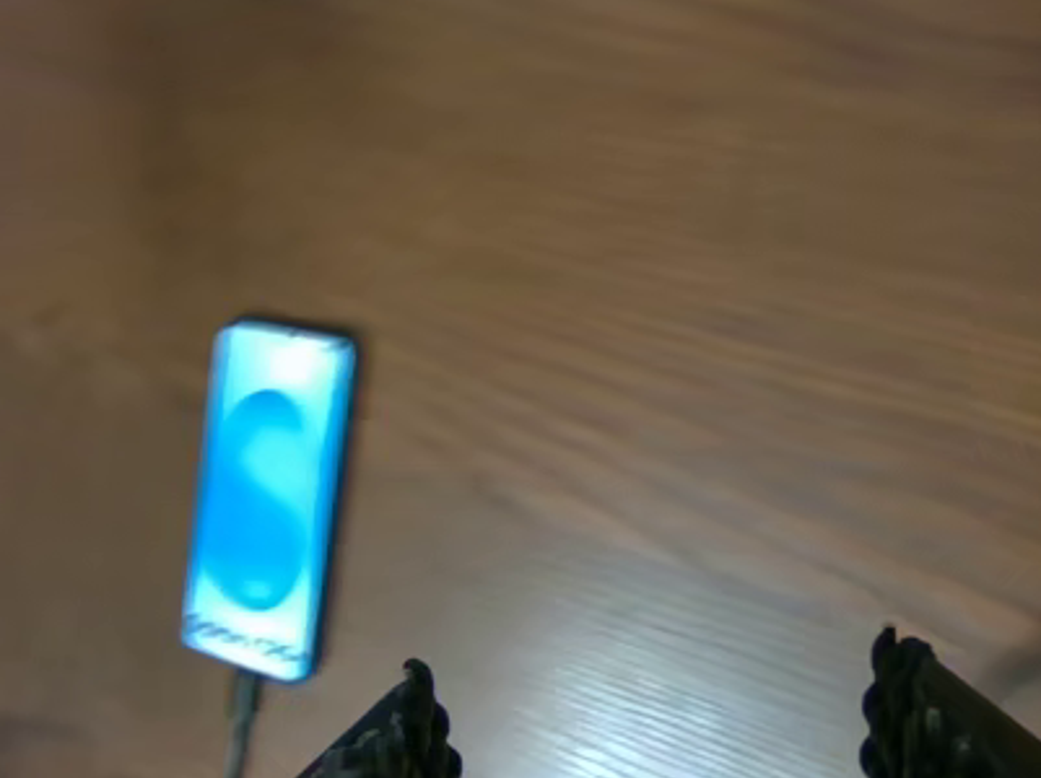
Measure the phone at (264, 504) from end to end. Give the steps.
Actual span ≈ 15.9 cm
Endpoints: (241, 666), (291, 325)
Apparent span = √((291 − 241)² + (666 − 325)²) = 345 px
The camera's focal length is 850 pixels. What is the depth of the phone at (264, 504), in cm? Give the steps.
Depth = focal length × actual span ÷ apparent span = 850 × 15.9 ÷ 345 = 39.2 cm
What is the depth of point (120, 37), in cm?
41.7
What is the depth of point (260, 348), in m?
0.381
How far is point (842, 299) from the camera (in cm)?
30.7
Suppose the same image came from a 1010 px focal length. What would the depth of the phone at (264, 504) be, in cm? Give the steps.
Depth = focal length × actual span ÷ apparent span = 1010 × 15.9 ÷ 345 = 46.5 cm
